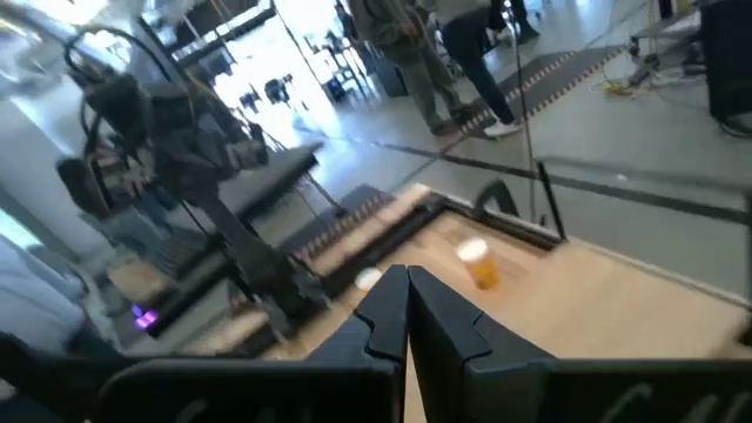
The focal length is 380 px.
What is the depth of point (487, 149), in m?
2.87
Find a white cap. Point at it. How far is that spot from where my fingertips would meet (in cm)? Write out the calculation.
Where the fingertips would meet: pixel (410, 278), depth ≈ 10.9 cm
White cap: pixel (474, 248), depth ≈ 56.4 cm
Ahead = object depth - fingertip depth = 56.4 - 10.9 = 45.5 cm
Right of the fingertips ≈ 13.8 cm
Down from the fingertips ≈ 3.3 cm
Straight-line distance = √(ahead² + right² + down²) = √(45.5² + 13.8² + 3.3²) = 47.7 cm
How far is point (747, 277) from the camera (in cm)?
122.8
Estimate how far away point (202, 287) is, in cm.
101.6
